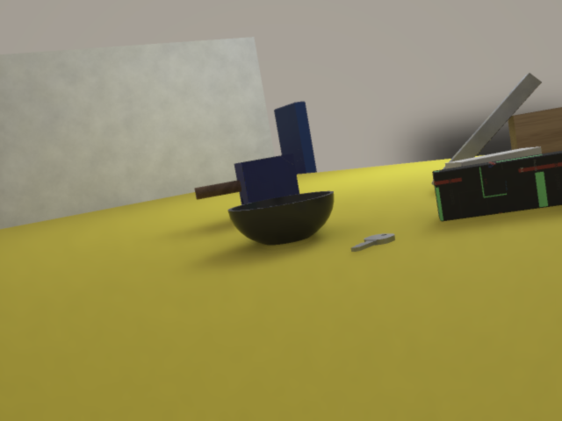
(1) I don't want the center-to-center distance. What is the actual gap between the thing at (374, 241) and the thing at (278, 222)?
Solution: About 6 cm.
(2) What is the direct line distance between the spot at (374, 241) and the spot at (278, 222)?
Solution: About 8 cm.
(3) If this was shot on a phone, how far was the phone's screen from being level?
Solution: About 85°.
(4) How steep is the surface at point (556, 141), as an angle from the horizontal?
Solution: About 90°.
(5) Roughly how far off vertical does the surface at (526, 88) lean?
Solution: About 0°.
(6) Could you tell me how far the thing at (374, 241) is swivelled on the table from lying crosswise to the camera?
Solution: About 45°.
